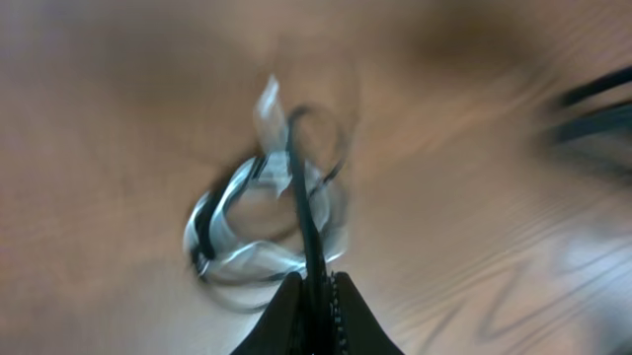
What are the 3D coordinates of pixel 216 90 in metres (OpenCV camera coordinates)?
(-0.108, -0.093, 0.340)

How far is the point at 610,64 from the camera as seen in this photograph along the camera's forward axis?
1.762ft

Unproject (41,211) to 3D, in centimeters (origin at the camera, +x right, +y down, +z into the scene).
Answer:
(-24.2, 3.0, 27.8)

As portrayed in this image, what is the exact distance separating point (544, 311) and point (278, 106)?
0.425m

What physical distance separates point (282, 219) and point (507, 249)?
0.295 meters

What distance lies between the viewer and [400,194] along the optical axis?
0.381 meters

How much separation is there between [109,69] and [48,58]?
0.050 metres

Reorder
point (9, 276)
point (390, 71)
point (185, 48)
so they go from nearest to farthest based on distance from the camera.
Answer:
point (9, 276), point (185, 48), point (390, 71)

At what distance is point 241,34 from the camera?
35.9 cm

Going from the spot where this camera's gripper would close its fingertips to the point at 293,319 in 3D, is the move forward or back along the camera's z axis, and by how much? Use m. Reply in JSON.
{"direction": "back", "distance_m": 0.025}

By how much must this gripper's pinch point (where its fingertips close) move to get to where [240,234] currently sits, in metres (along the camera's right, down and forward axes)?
(-0.077, 0.023, 0.226)

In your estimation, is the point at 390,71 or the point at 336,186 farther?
the point at 390,71

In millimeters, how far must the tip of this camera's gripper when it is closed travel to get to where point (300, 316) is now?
16

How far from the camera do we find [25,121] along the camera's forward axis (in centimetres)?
28.6

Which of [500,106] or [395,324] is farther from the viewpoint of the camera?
[500,106]

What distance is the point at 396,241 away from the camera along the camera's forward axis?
0.369 m

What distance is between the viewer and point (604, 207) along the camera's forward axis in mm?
475

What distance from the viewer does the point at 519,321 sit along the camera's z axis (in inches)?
15.68

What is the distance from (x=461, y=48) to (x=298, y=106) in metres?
0.260

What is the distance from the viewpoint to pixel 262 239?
327 mm

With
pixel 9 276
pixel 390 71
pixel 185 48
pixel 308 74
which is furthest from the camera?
pixel 390 71

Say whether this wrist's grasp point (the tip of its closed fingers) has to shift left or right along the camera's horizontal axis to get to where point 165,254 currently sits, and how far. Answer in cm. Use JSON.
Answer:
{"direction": "left", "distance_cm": 14.3}

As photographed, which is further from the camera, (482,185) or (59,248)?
(482,185)

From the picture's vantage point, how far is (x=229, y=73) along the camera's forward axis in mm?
347

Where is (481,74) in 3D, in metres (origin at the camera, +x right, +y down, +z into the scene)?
(0.231, -0.147, 0.451)

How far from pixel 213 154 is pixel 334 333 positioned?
11.05 inches

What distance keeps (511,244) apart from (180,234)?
1.311 ft
